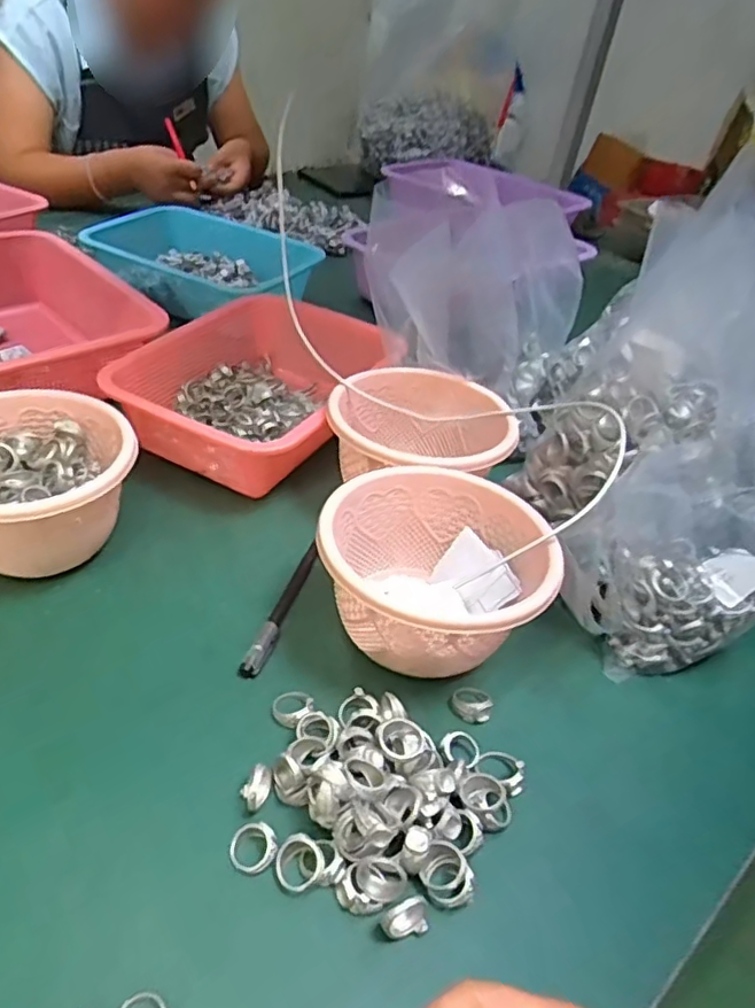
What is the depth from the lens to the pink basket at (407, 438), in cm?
55.5
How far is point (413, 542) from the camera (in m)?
0.405
